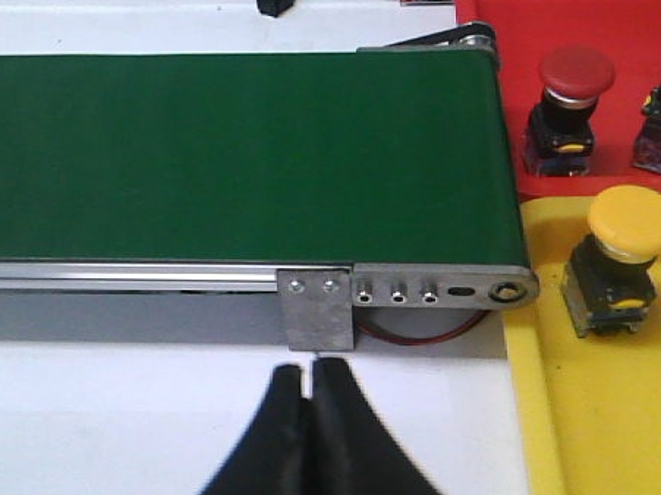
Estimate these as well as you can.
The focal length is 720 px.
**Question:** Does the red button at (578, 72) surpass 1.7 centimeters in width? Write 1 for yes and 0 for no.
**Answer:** 1

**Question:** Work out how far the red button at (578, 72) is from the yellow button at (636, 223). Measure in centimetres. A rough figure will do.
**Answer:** roughly 10 centimeters

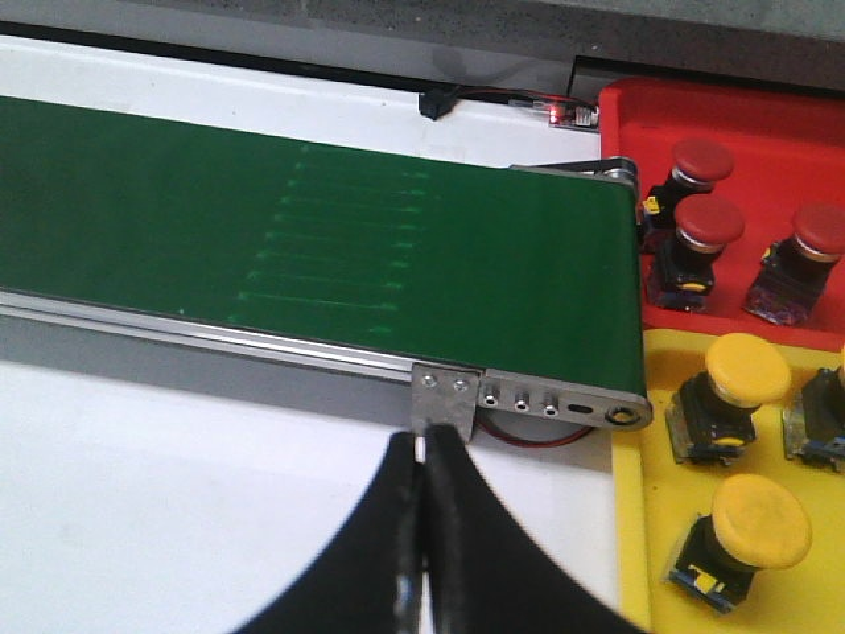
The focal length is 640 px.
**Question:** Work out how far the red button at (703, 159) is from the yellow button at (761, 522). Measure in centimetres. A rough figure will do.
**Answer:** roughly 23 centimeters

